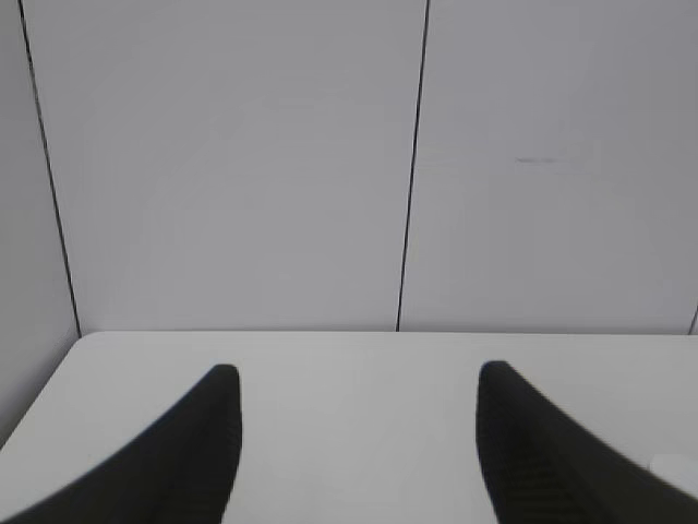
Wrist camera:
Of pixel x=434, y=365 and pixel x=12, y=152, which one is farther from the camera? -> Pixel x=434, y=365.
Can you tell how far pixel x=157, y=231 is from the camera? -> 62.1 cm.
From this vantage point, how far off is pixel x=50, y=439? -> 52.2 cm.
